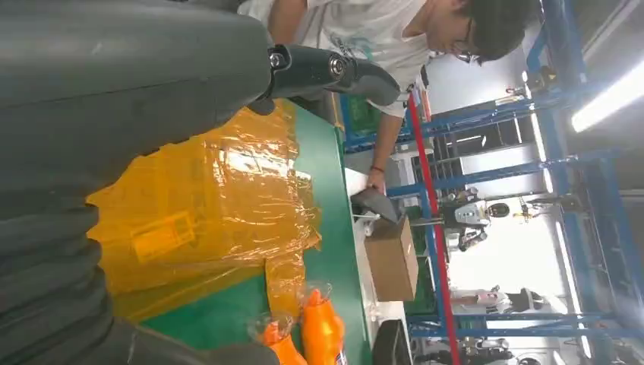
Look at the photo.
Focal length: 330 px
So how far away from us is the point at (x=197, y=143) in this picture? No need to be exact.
approximately 16 inches
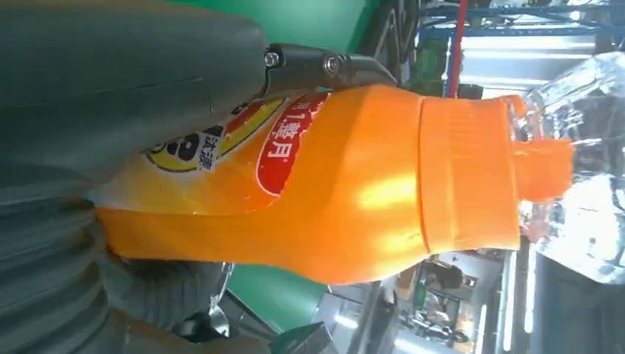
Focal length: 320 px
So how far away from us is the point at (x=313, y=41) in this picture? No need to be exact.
approximately 20 inches
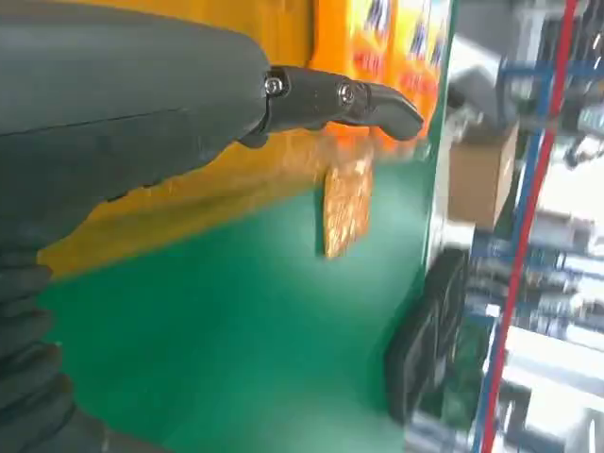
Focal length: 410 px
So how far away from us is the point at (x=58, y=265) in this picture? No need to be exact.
approximately 9 inches
